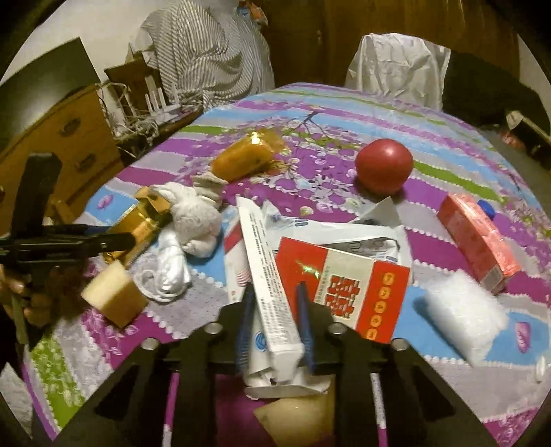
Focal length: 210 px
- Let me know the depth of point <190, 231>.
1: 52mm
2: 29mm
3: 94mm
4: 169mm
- 4
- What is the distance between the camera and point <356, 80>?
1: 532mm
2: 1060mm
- 2
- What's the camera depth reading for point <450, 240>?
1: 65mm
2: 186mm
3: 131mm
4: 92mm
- 2
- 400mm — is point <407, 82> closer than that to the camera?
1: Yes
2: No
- 2
